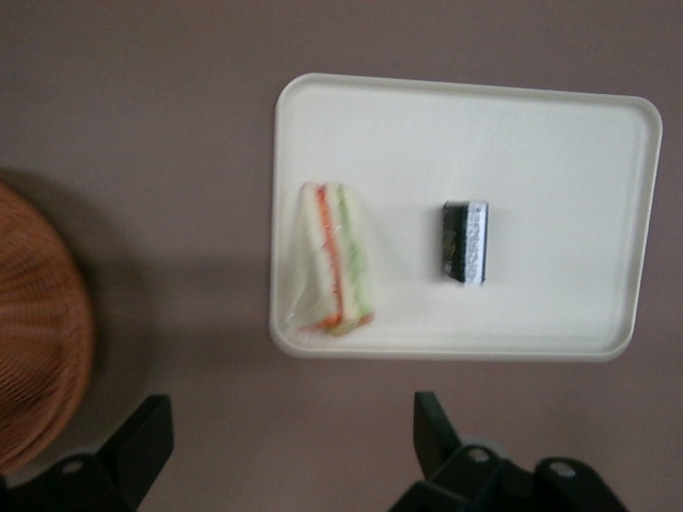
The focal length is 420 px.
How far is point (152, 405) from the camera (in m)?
0.135
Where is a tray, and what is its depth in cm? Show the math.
Location: (560, 162)
Edge pixels: (273, 212), (646, 237)
Size in the image = sqrt((646 - 273)^2 + (237 - 212)^2) = 374 px
Real size: about 38.9 cm
Distance from the camera = focal length * real size / size in the image = 420 * 38.9 / 374 = 43.7 cm
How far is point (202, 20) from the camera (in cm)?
38.0
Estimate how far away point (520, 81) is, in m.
0.405
